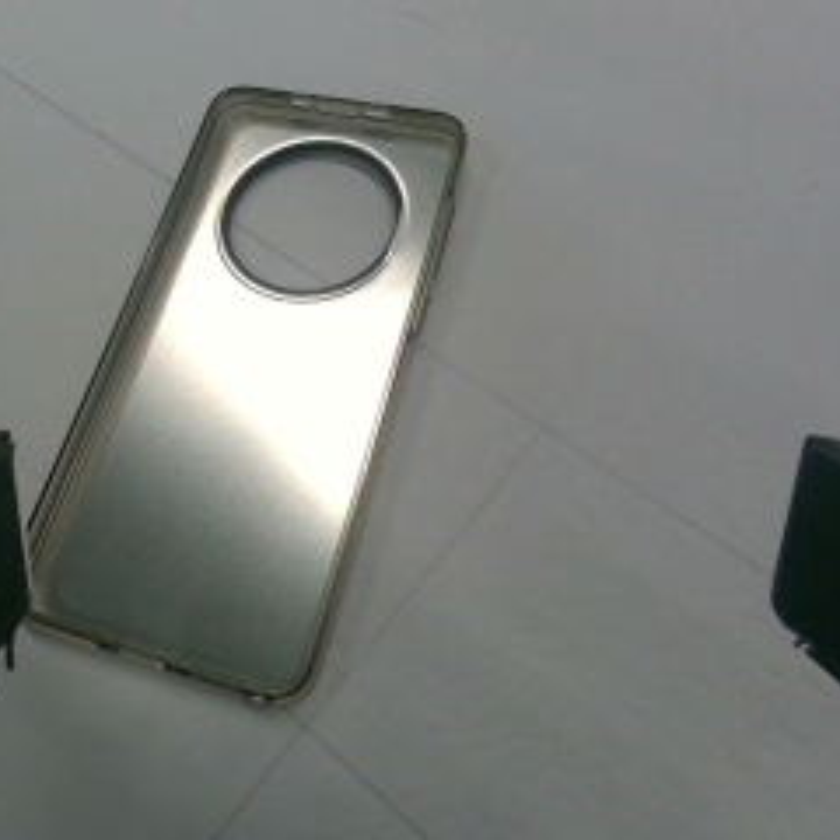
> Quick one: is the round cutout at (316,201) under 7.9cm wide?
Yes.
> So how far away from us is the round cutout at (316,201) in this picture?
About 22.8cm.
